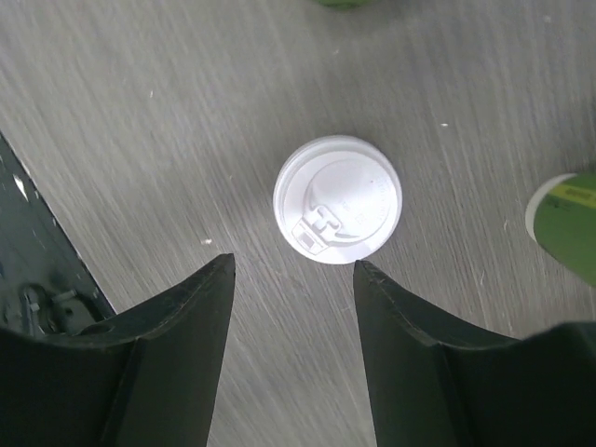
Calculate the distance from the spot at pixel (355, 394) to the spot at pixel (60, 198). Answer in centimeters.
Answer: That's roughly 29.3 centimeters.
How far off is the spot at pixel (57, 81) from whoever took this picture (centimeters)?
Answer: That's 24.0 centimeters.
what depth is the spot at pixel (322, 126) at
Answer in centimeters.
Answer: I'd say 25.6 centimeters.
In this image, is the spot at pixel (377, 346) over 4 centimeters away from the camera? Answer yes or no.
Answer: Yes.
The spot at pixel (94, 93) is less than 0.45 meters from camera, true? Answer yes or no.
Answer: Yes.
